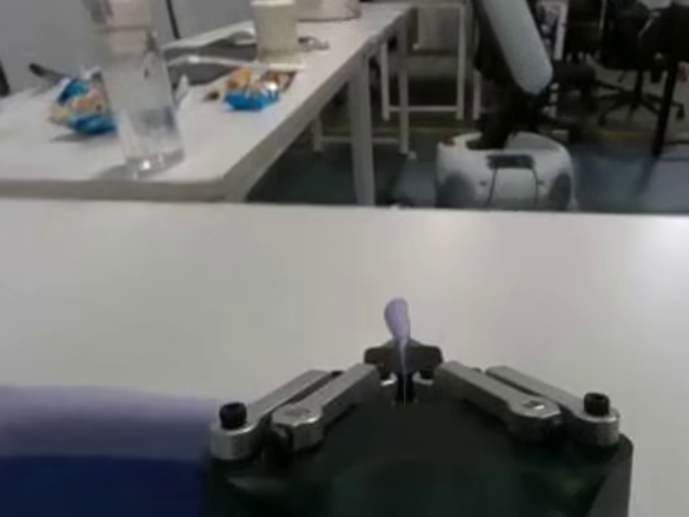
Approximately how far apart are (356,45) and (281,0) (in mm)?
299

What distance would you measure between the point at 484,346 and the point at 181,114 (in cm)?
74.3

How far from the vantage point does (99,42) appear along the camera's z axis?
647 millimetres

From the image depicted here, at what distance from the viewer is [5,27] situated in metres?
2.039

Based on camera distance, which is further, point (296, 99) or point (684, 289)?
point (296, 99)

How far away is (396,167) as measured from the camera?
2.926 m

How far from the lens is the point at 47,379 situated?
1.215 feet

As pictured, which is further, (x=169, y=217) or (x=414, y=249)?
(x=169, y=217)

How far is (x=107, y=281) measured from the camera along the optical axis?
1.556 feet

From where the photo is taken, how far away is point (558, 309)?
0.380 meters

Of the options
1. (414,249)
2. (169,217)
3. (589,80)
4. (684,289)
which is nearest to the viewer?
(684,289)

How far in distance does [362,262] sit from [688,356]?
251 mm

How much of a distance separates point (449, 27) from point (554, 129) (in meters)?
1.802

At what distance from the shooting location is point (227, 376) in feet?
1.163

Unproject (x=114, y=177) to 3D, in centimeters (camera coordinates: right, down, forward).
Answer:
(-26.3, -9.3, 68.0)

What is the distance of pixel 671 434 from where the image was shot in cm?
27.3

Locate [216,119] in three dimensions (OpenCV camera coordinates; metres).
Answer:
(-0.195, -0.215, 0.892)

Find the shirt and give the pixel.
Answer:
(27,466)
